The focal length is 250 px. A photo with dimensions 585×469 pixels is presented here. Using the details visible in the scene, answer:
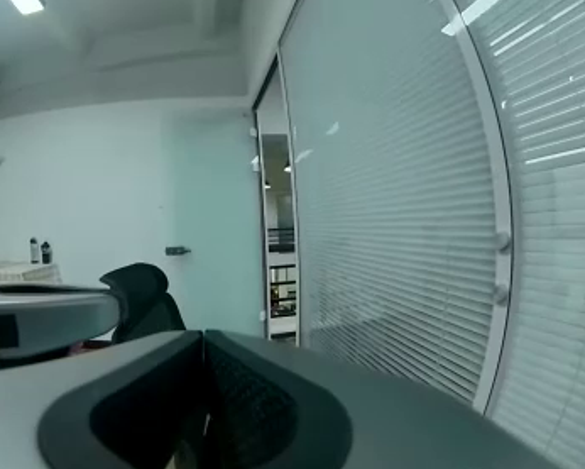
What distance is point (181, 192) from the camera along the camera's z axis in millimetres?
2074

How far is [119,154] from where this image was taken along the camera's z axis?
187.2 cm

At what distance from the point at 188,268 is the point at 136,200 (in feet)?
2.553

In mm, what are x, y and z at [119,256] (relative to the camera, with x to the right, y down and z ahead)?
(-1499, 229, 1901)

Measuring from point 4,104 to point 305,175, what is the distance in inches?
127.38

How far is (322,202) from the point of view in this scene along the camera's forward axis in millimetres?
1203

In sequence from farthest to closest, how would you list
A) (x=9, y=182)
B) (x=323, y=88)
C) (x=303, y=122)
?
(x=9, y=182) → (x=303, y=122) → (x=323, y=88)

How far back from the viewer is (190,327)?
212.9 centimetres

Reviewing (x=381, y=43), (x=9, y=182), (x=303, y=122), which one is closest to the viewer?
(x=381, y=43)

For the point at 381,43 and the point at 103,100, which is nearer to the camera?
the point at 381,43

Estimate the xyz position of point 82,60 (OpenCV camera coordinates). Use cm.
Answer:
(-208.8, -184.9, 168.6)

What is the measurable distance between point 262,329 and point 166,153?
1.866m

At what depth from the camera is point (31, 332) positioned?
90 millimetres

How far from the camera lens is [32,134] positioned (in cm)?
153.8

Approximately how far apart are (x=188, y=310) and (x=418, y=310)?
1944 millimetres

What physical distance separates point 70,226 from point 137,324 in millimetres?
1860

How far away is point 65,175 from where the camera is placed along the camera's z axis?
66.57 inches

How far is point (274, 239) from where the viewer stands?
2.434m

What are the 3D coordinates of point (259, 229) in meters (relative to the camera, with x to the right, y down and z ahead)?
(-0.292, -0.044, 2.307)

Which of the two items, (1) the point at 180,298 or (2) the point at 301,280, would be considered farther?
(1) the point at 180,298

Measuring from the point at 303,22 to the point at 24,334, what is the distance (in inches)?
59.59

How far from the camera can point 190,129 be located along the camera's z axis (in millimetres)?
2088

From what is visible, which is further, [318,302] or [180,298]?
[180,298]
